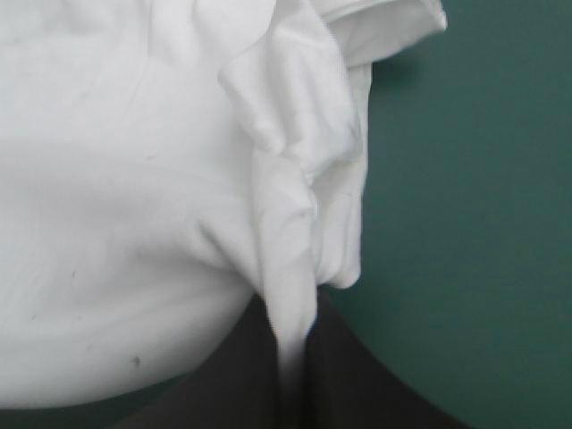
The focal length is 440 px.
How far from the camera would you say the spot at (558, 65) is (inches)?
9.9
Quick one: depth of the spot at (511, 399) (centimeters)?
23.9
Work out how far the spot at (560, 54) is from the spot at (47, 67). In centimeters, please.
29.0
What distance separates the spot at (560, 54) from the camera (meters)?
0.253
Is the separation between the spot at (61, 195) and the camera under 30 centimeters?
Yes.
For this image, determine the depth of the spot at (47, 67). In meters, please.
0.250
